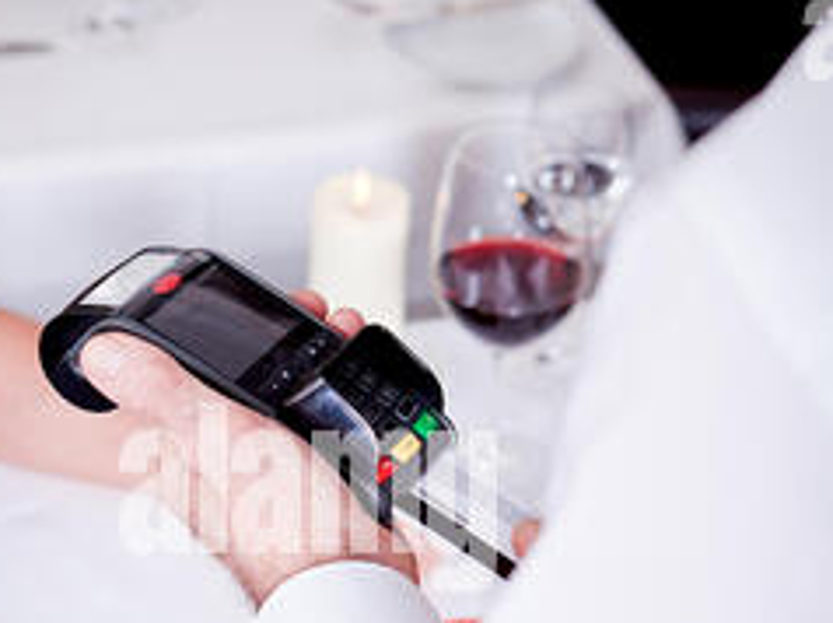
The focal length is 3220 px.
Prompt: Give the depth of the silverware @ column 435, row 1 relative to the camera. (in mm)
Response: It's 2183 mm away.

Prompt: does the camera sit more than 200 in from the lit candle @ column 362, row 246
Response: nope

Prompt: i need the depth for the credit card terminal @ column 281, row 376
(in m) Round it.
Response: The depth is 1.49 m.

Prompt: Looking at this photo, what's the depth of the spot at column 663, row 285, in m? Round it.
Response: Approximately 1.22 m.

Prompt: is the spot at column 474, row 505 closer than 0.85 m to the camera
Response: nope

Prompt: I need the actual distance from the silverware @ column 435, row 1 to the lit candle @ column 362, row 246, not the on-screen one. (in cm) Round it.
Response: I'd say 38 cm.

